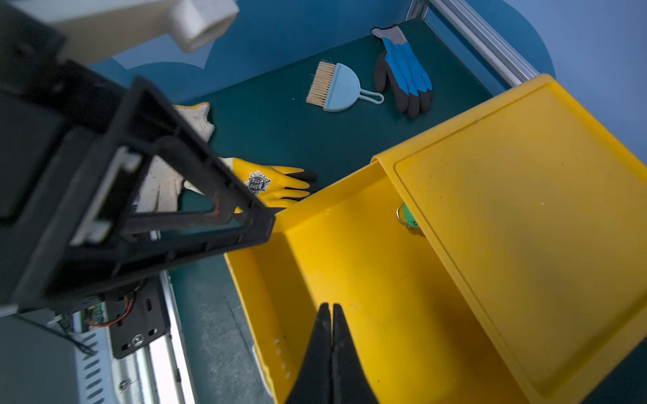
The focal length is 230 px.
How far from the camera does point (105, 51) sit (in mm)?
78

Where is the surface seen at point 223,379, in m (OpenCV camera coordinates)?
(-0.136, 0.238, 0.311)

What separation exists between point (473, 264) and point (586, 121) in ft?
0.610

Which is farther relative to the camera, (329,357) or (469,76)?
(469,76)

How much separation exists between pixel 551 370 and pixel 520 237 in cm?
8.1

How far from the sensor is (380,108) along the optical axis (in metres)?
0.491

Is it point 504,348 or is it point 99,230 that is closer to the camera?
point 99,230

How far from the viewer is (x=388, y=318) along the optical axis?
0.214 metres

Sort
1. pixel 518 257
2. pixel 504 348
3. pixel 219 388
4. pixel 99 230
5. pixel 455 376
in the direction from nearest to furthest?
pixel 99 230, pixel 504 348, pixel 518 257, pixel 455 376, pixel 219 388

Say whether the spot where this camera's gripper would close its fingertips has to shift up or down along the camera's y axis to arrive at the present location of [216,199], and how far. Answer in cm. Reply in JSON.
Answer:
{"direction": "up", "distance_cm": 4.9}

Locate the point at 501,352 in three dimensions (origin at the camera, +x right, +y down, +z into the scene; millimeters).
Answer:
(115, 95, 145)

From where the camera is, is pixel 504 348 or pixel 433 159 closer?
pixel 504 348

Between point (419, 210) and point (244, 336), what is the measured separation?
30.5 centimetres

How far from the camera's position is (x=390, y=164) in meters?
0.188

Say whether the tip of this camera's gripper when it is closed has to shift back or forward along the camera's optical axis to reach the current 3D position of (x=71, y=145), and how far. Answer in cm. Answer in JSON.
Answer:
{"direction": "back", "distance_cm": 4.0}

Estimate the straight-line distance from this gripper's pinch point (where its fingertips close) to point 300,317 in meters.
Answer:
0.133

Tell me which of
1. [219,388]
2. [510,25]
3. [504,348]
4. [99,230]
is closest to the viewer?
[99,230]

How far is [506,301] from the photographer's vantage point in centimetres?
15.7

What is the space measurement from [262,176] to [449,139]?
284 mm

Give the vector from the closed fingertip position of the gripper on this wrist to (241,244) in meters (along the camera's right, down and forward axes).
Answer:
(-0.035, -0.031, 0.000)

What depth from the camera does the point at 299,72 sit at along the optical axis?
0.526 meters

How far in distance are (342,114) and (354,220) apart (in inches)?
11.95

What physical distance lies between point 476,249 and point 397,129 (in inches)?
13.70

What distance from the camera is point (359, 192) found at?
24.9 centimetres

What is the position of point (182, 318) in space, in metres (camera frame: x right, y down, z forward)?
(-0.207, 0.173, 0.335)

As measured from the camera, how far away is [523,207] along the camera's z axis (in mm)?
183

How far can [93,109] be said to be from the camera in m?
0.067
